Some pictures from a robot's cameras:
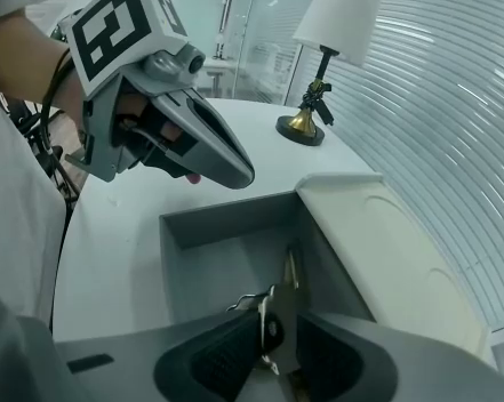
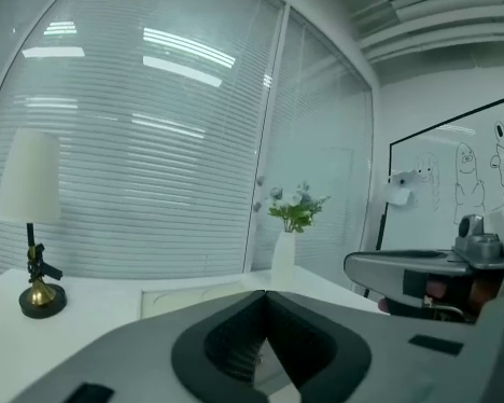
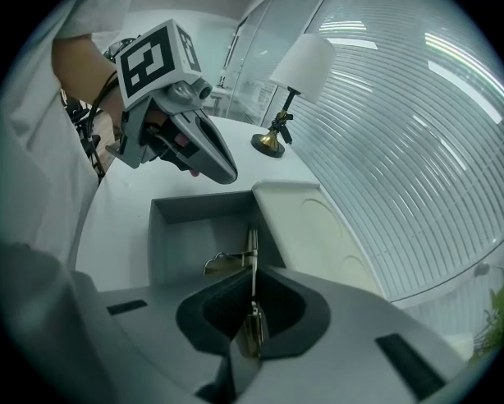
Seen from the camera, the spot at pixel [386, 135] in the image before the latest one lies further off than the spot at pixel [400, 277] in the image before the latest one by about 118.6 centimetres.
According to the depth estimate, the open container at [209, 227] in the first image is 16.0 centimetres from the camera.
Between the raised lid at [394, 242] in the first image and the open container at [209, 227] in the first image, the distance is 17.8 centimetres.
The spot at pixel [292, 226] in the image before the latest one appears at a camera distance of 51.9 centimetres.
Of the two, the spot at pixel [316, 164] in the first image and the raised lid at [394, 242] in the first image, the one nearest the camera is the raised lid at [394, 242] in the first image.
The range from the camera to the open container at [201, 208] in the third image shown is 15.7 centimetres.
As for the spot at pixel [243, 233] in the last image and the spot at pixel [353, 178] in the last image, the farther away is the spot at pixel [353, 178] in the last image.
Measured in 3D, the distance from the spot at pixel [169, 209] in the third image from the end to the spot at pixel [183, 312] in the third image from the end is 12.7 centimetres.
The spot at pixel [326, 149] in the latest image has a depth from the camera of 40.4 centimetres.
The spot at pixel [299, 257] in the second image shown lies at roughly 81.4 centimetres from the camera.
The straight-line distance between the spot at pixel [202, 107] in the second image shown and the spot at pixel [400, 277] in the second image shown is 67.2 centimetres.
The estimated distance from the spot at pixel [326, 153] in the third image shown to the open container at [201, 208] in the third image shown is 46.7 centimetres.
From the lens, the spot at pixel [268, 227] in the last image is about 13.8 centimetres away.
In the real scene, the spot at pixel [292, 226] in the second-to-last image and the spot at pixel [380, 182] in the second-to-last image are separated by 120.0 centimetres, point to point.
